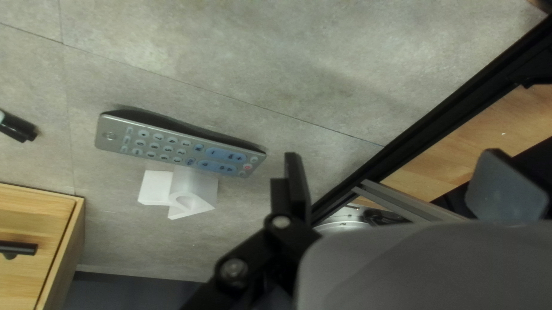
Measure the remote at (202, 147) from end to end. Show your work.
Actual size: about 15.0 cm
Endpoints: (97, 125), (263, 160)
Apparent size = sqrt((263 - 97)^2 + (160 - 125)^2) = 170 px
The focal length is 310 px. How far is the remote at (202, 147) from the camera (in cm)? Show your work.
Distance from the camera = focal length * actual size / apparent size = 310 * 15.0 / 170 = 27.4 cm
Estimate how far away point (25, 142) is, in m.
0.312
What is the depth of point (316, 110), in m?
0.284
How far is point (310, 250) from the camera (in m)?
0.086
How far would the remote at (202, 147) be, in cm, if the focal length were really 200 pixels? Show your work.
Distance from the camera = focal length * actual size / apparent size = 200 * 15.0 / 170 = 17.6 cm
